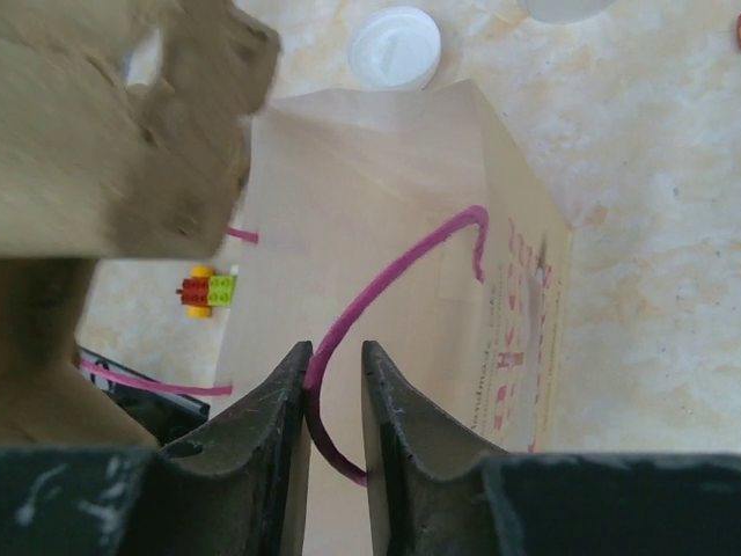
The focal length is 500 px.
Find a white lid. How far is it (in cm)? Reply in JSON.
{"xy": [393, 51], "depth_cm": 50.0}
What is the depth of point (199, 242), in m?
0.116
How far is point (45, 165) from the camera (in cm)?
7.9
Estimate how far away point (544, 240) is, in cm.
33.2
